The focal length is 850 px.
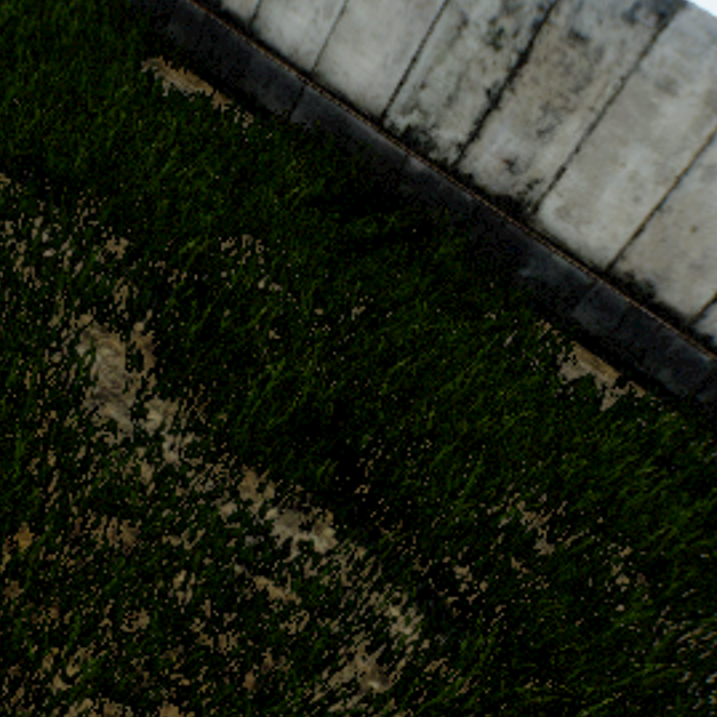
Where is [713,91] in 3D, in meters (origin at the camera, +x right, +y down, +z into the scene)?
(3.98, -2.95, 11.10)

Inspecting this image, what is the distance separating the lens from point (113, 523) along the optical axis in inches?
176

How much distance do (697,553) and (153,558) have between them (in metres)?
5.19

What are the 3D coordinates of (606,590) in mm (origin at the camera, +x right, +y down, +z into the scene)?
(1822, 1782, 6541)

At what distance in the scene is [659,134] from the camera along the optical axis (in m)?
11.4

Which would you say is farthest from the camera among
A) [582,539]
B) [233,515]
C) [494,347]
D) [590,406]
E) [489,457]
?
[494,347]

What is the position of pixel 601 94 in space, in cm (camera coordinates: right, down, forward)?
(284, -310, 1151)

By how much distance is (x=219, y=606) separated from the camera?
4.21 metres

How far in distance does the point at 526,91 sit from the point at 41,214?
23.3 ft

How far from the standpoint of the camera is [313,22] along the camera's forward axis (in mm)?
12612

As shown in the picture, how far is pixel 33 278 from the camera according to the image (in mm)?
6141

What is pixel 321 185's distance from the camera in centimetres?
1074

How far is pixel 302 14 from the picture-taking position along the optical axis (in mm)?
12648

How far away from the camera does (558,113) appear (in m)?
11.7

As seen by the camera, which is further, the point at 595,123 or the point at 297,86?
the point at 297,86

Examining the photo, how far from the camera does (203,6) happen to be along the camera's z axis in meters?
13.2

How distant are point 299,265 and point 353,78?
4.93 m

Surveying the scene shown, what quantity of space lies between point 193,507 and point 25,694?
1482mm

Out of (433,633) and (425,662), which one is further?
(433,633)

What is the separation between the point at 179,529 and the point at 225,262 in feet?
9.68

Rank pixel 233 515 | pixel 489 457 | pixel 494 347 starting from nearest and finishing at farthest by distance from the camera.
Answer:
1. pixel 233 515
2. pixel 489 457
3. pixel 494 347

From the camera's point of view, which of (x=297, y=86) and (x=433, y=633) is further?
(x=297, y=86)

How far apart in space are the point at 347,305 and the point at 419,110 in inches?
188
